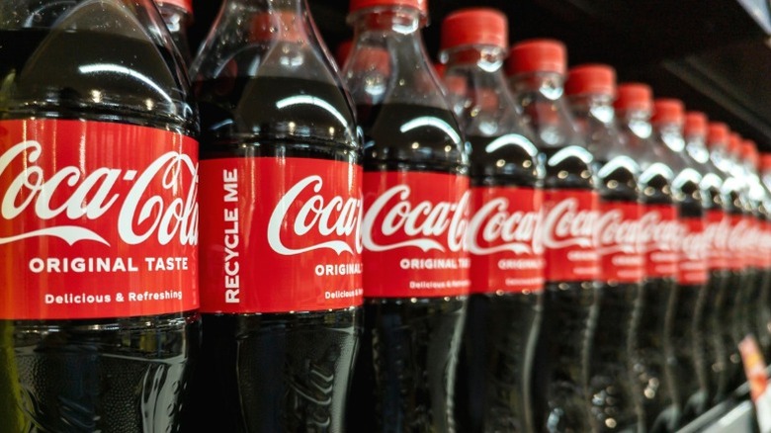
By my estimate, the red bottle cap at (474,29) is 0.535 m from the camera.
By my estimate, the coca-cola bottle at (687,253) is 0.742 m from the camera.
By my estimate, the red label at (280,234) is 0.419 m from the camera.
